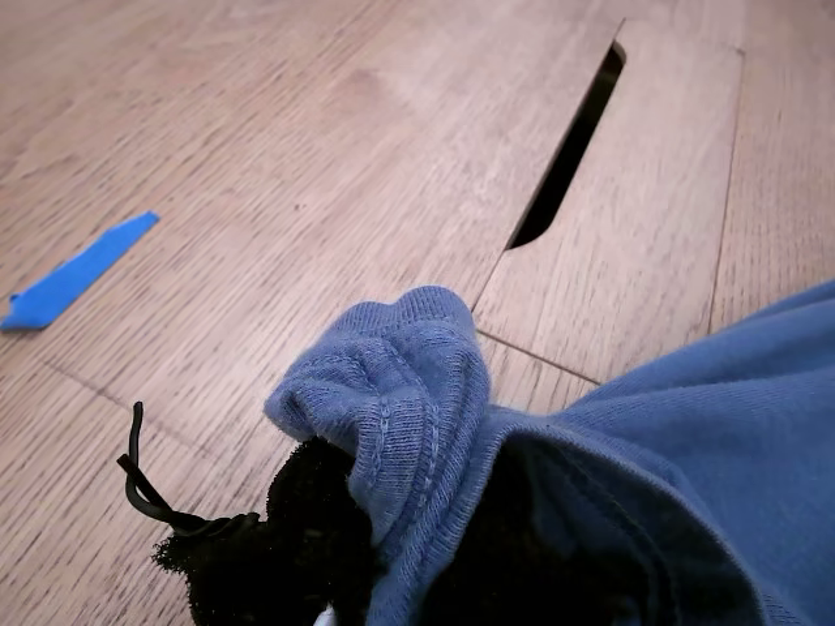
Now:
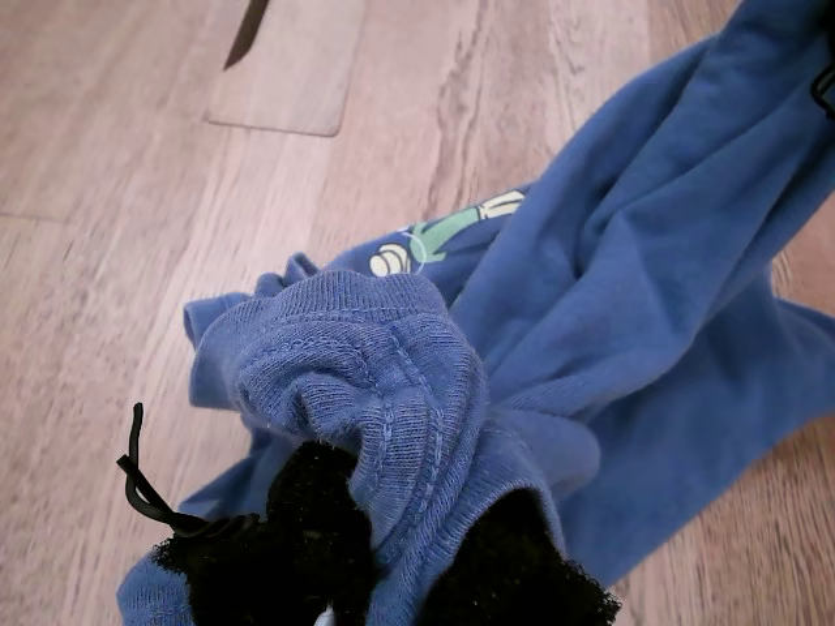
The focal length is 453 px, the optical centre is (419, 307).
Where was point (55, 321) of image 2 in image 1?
out of view
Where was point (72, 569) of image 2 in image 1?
out of view
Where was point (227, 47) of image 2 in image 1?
[515, 222]
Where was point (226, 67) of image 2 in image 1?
[511, 247]
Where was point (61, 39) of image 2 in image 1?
[294, 144]
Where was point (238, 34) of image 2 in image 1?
[532, 202]
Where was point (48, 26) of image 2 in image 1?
[283, 122]
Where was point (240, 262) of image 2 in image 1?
out of view
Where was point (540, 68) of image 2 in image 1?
out of view
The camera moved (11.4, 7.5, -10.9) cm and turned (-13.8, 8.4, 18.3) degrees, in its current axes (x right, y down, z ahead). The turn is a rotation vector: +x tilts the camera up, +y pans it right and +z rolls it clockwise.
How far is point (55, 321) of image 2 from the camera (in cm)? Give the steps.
Match in image 1: out of view, so can't triangulate
Depth ≈ 21.4 cm
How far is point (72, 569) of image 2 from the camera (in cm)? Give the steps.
Match in image 1: out of view, so can't triangulate
Depth ≈ 17.6 cm
